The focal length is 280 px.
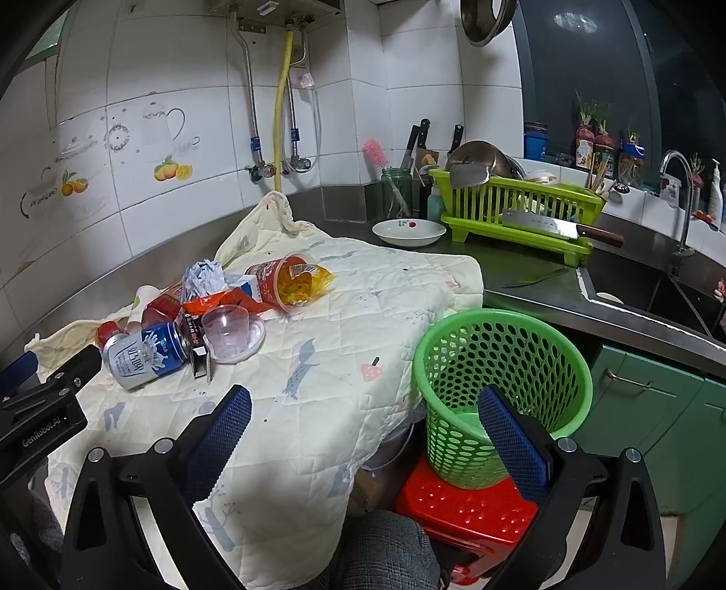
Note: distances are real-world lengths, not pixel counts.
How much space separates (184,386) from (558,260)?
77.4 cm

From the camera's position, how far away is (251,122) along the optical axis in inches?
23.00

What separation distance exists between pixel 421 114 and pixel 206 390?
989mm

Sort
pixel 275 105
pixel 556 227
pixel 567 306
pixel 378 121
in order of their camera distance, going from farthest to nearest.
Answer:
1. pixel 378 121
2. pixel 275 105
3. pixel 556 227
4. pixel 567 306

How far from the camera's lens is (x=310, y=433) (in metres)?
0.239

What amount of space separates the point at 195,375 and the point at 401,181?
771 mm

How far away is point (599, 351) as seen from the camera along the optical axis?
1.220 ft

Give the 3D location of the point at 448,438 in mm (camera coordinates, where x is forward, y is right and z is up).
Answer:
(321, 111, -167)

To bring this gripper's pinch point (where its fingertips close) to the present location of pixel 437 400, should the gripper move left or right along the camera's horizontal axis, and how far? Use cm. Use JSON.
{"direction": "right", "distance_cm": 8.6}

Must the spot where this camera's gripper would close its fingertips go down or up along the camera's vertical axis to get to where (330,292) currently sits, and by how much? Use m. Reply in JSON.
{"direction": "up", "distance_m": 0.063}

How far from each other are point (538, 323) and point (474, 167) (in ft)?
1.206

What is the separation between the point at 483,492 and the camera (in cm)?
39.5

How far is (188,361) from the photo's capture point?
0.323 metres

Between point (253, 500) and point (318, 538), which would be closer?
point (253, 500)

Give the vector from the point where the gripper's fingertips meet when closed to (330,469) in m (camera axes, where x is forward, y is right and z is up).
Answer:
(0.108, -0.031, -0.119)

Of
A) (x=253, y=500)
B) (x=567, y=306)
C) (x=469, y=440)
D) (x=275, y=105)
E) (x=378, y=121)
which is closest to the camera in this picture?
(x=253, y=500)

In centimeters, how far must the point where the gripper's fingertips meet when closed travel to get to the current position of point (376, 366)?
18.4

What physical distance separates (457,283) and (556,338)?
19.7 centimetres

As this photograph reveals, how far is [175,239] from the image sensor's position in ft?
1.668

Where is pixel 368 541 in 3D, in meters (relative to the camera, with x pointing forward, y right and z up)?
(0.262, 0.008, -0.292)

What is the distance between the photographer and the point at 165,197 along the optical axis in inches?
18.43

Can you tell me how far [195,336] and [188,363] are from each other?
0.174 ft

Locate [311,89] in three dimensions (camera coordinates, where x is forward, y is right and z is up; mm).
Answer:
(680, -160, 700)

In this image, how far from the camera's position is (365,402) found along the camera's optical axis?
0.929 ft

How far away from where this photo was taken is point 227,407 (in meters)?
0.093

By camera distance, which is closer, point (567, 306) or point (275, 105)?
point (567, 306)

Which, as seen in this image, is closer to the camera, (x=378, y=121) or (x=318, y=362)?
(x=318, y=362)
